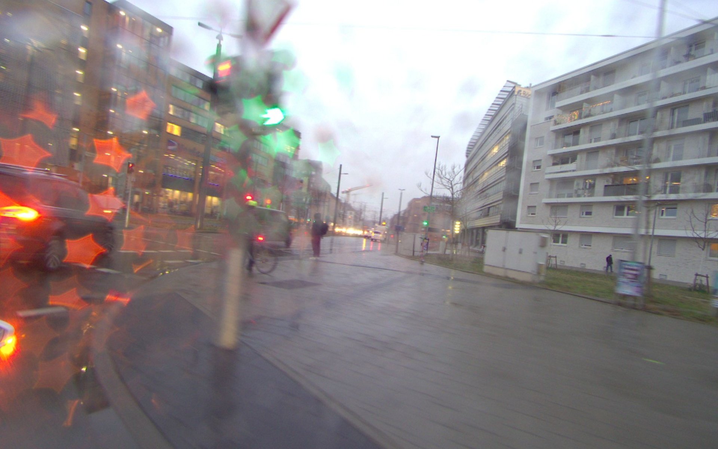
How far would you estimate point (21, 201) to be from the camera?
584 cm

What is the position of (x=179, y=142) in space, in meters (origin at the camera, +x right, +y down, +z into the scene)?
(-33.01, -16.05, 67.12)

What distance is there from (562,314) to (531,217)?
136 ft

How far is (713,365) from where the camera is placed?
17.3 feet

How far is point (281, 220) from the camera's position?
19514 mm

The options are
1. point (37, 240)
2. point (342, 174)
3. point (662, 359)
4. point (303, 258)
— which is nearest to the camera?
point (662, 359)

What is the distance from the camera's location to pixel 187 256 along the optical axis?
1158 cm

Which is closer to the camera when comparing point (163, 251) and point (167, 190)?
point (163, 251)

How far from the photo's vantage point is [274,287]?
791 cm

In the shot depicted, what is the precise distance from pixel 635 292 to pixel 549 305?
2817 mm

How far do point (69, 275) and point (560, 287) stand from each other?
14024 mm

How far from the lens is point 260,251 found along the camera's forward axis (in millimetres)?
9732

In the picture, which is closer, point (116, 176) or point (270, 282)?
point (270, 282)

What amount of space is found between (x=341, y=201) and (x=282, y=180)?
74.2 feet

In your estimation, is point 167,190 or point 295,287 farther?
point 167,190

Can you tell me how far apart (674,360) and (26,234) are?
10026 mm

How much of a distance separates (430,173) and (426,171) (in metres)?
0.33

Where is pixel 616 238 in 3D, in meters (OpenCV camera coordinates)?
(25.51, 0.42, 36.85)

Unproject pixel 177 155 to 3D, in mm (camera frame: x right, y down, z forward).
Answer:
(-33458, -13806, 67334)

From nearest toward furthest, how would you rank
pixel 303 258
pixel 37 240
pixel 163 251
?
pixel 37 240 < pixel 163 251 < pixel 303 258

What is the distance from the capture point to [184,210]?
229ft

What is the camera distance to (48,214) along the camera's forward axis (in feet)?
20.2

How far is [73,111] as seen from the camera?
1883 inches
